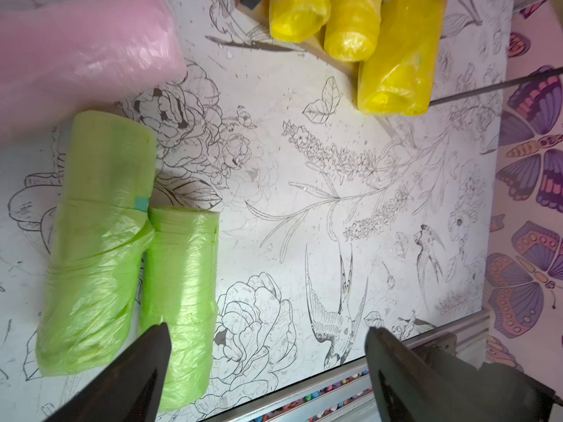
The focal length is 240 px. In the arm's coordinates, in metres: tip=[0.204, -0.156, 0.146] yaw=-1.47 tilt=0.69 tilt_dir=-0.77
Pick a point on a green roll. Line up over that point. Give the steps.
Green roll: at (101, 225)
Spot straight below the gripper: (202, 274)
Error right in the picture ≈ -0.057 m
Error up in the picture ≈ 0.038 m
Picture right, in the arm's axes = (cos(yaw), sin(yaw)) = (cos(-1.47), sin(-1.47)) = (0.101, -0.995)
Picture up, in the arm's axes = (-sin(yaw), cos(yaw)) = (0.995, 0.101)
Move = error right × picture right + error up × picture up = -0.057 × (0.101, -0.995) + 0.038 × (0.995, 0.101) = (0.032, 0.061) m
New position = tip + move = (0.204, -0.156) + (0.032, 0.061) = (0.236, -0.095) m
Length of the move = √(0.032² + 0.061²) = 0.069 m
Lined up already (within 0.02 m)? 0.069 ≥ 0.02, so no
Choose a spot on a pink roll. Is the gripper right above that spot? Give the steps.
Pink roll: at (30, 67)
Spot straight below the gripper: (202, 274)
Error right in the picture ≈ -0.087 m
Error up in the picture ≈ 0.116 m
Picture right, in the arm's axes = (cos(yaw), sin(yaw)) = (cos(-1.47), sin(-1.47)) = (0.101, -0.995)
Picture up, in the arm's axes = (-sin(yaw), cos(yaw)) = (0.995, 0.101)
Move = error right × picture right + error up × picture up = -0.087 × (0.101, -0.995) + 0.116 × (0.995, 0.101) = (0.107, 0.098) m
New position = tip + move = (0.204, -0.156) + (0.107, 0.098) = (0.311, -0.058) m
Length of the move = √(0.107² + 0.098²) = 0.145 m
Lined up (within 0.02 m)? 0.145 ≥ 0.02, so no
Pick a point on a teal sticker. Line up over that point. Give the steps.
Teal sticker: at (142, 201)
Spot straight below the gripper: (202, 274)
Error right in the picture ≈ -0.036 m
Error up in the picture ≈ 0.050 m
Picture right, in the arm's axes = (cos(yaw), sin(yaw)) = (cos(-1.47), sin(-1.47)) = (0.101, -0.995)
Picture up, in the arm's axes = (-sin(yaw), cos(yaw)) = (0.995, 0.101)
Move = error right × picture right + error up × picture up = -0.036 × (0.101, -0.995) + 0.050 × (0.995, 0.101) = (0.046, 0.041) m
New position = tip + move = (0.204, -0.156) + (0.046, 0.041) = (0.250, -0.115) m
Length of the move = √(0.046² + 0.041²) = 0.062 m
Lined up already (within 0.02 m)? 0.062 ≥ 0.02, so no
